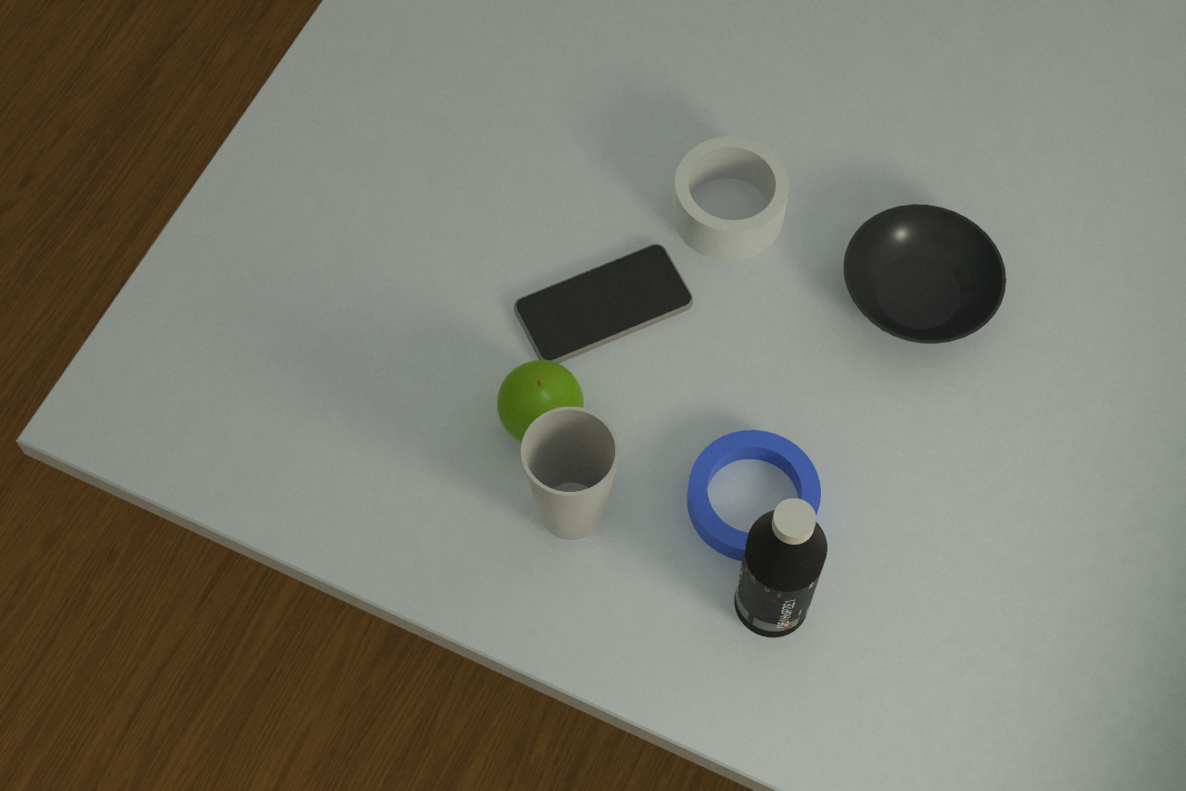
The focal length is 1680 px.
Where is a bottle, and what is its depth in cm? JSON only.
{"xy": [780, 569], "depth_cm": 120.5}
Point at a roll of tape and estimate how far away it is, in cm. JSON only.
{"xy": [739, 167], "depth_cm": 149.7}
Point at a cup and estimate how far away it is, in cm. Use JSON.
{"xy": [570, 465], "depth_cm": 135.1}
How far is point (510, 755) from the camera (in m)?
1.959
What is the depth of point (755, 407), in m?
1.411
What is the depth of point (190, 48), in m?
2.427
